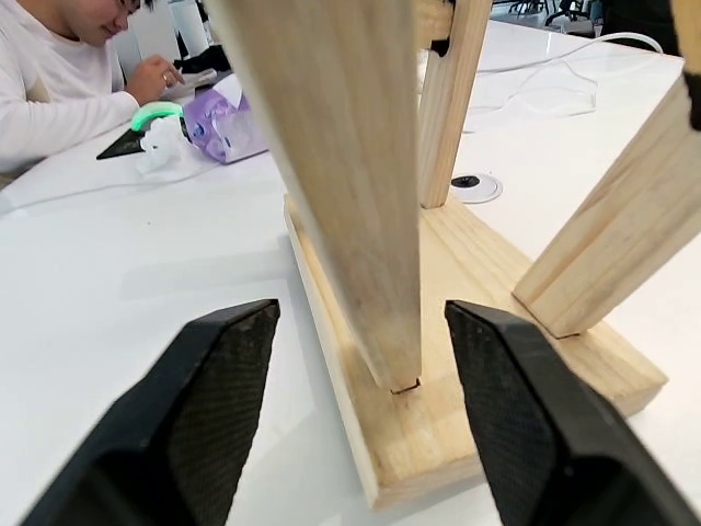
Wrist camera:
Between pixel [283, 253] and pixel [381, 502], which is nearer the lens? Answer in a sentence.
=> Pixel [381, 502] is nearer the lens.
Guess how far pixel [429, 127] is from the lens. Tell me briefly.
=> Somewhere near 23.8 cm.
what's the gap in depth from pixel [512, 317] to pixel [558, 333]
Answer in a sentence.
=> Pixel [558, 333] is 8.1 cm farther back.
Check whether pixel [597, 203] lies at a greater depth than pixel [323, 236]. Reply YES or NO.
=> YES.
